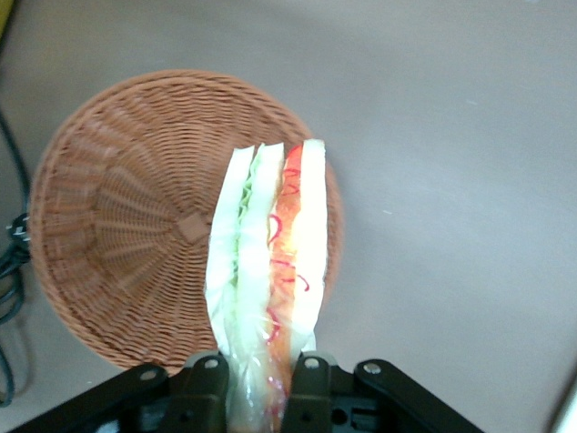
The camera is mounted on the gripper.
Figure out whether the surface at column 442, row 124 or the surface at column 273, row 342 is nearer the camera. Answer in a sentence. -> Between the surface at column 442, row 124 and the surface at column 273, row 342, the nearer to the camera turns out to be the surface at column 273, row 342.
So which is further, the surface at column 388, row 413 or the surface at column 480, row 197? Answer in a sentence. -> Of the two, the surface at column 388, row 413 and the surface at column 480, row 197, the farther is the surface at column 480, row 197.
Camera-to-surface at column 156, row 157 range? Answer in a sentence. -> The range from the camera to the surface at column 156, row 157 is 361 mm.
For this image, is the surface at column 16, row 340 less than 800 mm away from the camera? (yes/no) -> yes
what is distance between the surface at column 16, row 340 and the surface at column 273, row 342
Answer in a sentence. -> The direct distance between the surface at column 16, row 340 and the surface at column 273, row 342 works out to 417 mm.
